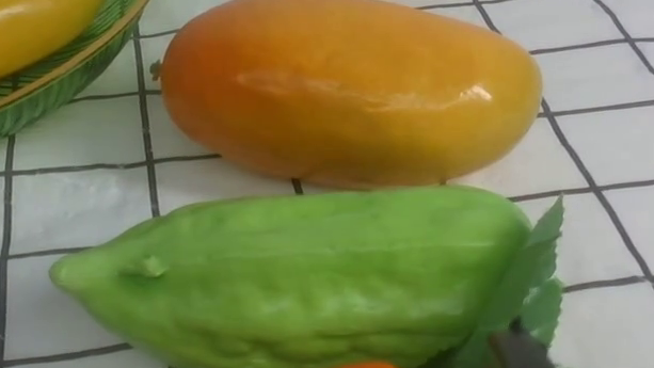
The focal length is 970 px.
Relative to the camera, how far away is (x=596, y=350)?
0.289m

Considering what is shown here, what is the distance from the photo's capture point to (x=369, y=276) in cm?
24.6

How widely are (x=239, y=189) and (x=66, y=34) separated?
102 millimetres

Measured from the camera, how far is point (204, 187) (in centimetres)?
33.3

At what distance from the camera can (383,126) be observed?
0.996ft

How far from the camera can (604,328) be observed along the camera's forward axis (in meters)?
0.295

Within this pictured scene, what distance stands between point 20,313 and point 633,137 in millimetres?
222

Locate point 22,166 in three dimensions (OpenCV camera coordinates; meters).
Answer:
(-0.108, -0.006, 0.338)

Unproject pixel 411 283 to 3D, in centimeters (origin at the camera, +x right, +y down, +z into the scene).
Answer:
(2.1, 2.5, 24.7)

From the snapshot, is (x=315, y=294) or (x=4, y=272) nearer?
(x=315, y=294)

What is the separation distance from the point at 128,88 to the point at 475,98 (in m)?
0.141

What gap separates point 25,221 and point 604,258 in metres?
0.189

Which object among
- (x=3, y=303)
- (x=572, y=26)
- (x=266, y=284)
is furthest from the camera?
(x=572, y=26)

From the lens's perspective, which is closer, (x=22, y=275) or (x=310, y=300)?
(x=310, y=300)

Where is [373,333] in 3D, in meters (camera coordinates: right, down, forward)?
(0.012, 0.038, 0.248)

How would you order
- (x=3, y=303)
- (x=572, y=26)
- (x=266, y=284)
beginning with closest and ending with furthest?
1. (x=266, y=284)
2. (x=3, y=303)
3. (x=572, y=26)

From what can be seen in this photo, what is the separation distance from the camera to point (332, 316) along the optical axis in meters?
0.245

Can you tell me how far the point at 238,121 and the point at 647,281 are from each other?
0.136 m

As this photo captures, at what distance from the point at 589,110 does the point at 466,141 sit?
0.268 ft

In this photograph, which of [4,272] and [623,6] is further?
[623,6]

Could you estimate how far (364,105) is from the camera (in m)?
0.303

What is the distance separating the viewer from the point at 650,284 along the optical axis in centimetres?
30.9

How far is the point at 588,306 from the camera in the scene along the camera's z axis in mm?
301
